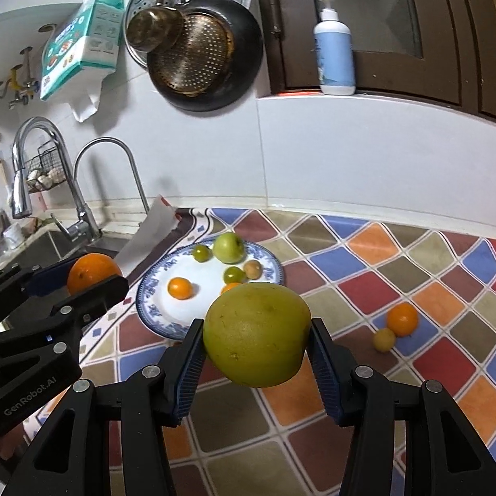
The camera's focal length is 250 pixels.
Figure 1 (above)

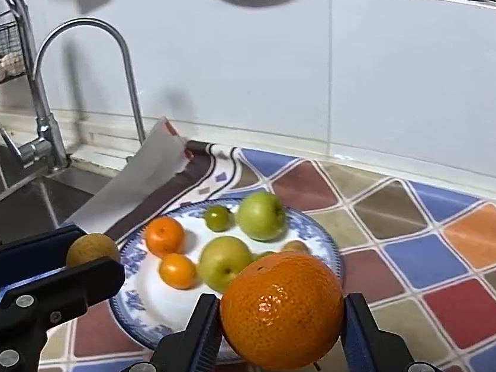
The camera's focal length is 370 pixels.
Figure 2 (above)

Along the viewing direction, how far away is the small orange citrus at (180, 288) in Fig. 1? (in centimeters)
33
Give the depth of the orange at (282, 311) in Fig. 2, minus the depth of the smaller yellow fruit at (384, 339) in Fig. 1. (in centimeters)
-13
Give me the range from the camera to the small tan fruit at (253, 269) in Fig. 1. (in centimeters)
35
